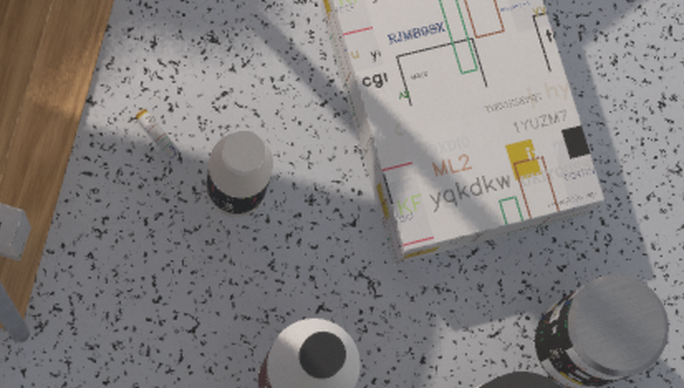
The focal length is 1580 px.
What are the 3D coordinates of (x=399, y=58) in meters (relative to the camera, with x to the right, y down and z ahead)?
(0.044, -0.104, 1.221)

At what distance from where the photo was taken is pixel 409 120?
47.69 inches

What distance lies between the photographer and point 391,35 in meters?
1.224

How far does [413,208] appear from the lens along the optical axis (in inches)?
47.11

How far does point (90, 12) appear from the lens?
1253 mm

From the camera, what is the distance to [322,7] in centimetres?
127.7

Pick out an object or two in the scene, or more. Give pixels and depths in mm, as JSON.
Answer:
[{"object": "bottle", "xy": [308, 370], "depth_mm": 1024}]

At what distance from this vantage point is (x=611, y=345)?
1137 millimetres

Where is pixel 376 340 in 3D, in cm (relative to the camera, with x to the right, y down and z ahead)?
(2.7, 11.4, 122.9)

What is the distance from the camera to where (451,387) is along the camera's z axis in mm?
1228

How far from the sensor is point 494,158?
1.212 m
